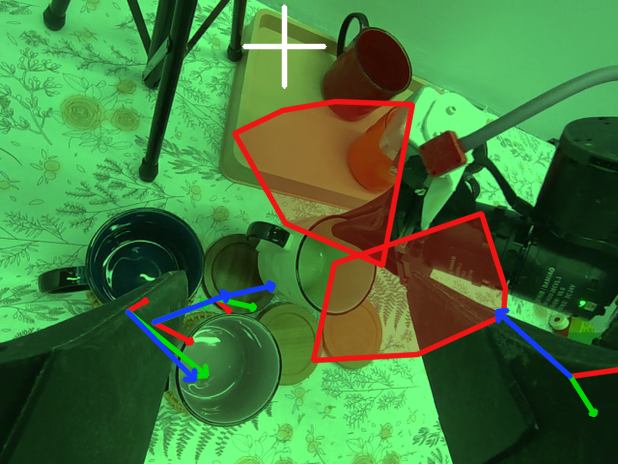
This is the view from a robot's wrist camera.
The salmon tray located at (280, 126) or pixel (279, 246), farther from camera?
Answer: The salmon tray located at (280, 126).
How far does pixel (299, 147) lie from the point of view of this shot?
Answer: About 484 millimetres.
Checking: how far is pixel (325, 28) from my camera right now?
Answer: About 572 millimetres.
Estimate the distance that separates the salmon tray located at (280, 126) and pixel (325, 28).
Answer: About 211 millimetres.
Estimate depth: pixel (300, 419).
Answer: About 424 millimetres.
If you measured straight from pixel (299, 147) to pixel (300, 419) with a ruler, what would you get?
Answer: About 324 millimetres.
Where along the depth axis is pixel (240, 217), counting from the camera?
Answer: About 443 millimetres.
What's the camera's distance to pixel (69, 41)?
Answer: About 396 millimetres.
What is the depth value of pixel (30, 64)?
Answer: About 374 millimetres.
